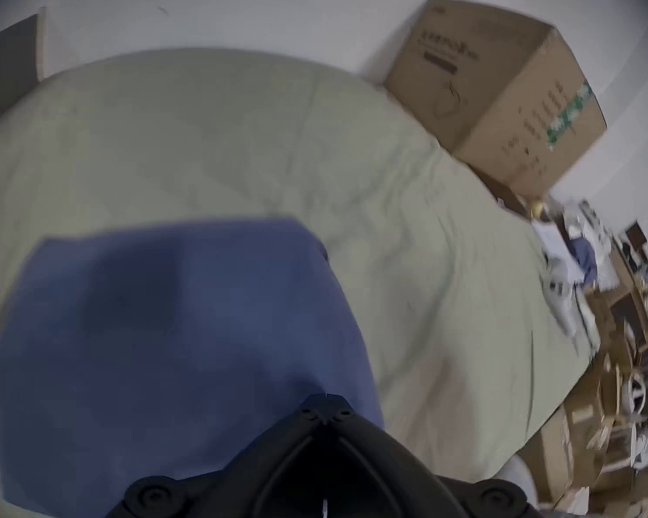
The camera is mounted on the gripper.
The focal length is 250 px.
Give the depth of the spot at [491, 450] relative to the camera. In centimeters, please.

Around 14.5 cm.

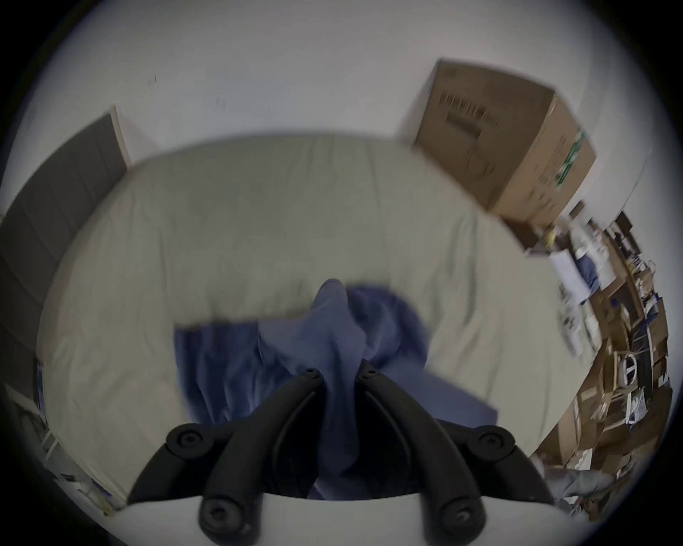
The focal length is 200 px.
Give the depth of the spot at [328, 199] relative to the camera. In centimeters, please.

Around 41.1 cm.

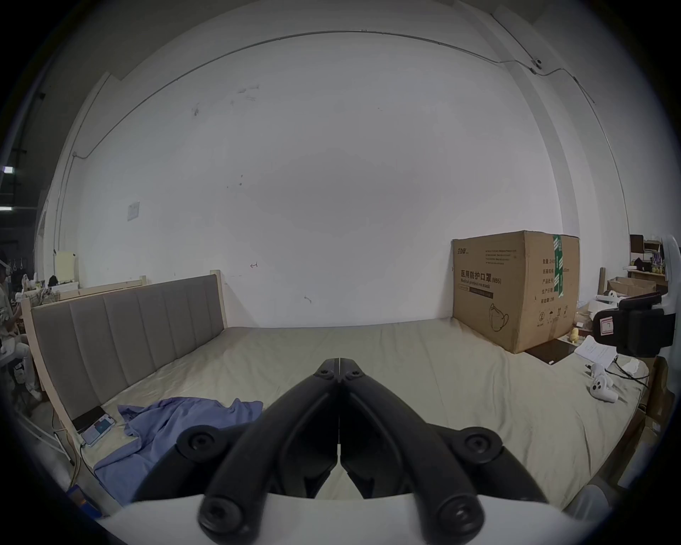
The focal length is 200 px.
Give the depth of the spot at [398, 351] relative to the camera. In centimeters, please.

Around 78.7 cm.

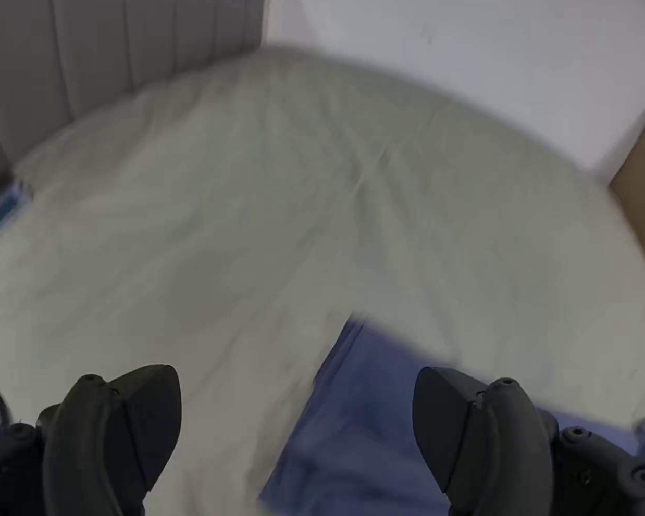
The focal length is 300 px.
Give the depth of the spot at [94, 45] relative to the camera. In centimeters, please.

Around 35.0 cm.

